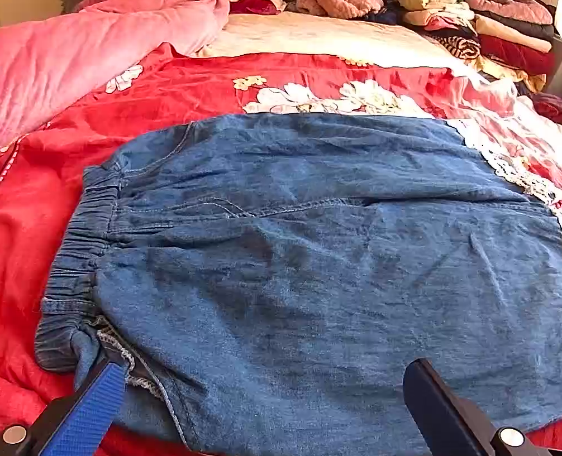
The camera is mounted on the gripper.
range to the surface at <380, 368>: 180 millimetres.
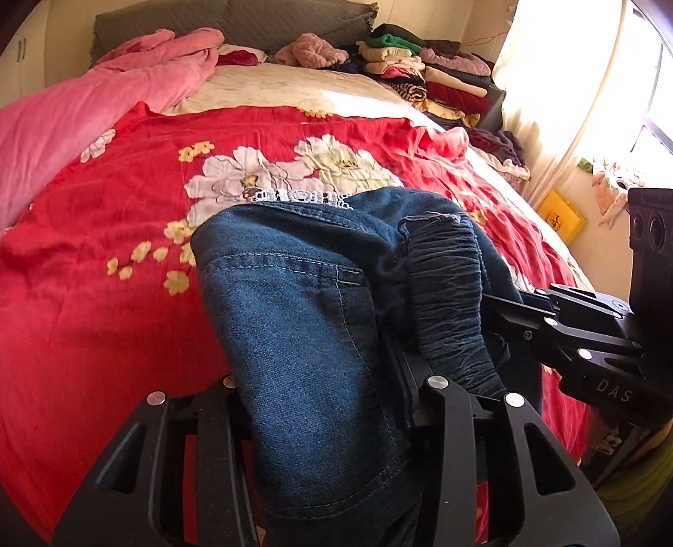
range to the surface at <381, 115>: 672 millimetres.
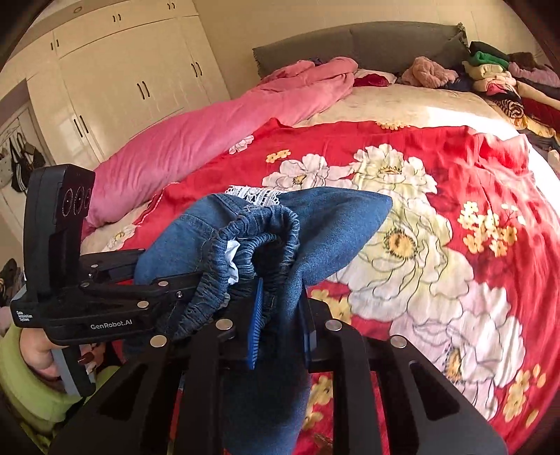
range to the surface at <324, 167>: 350 millimetres.
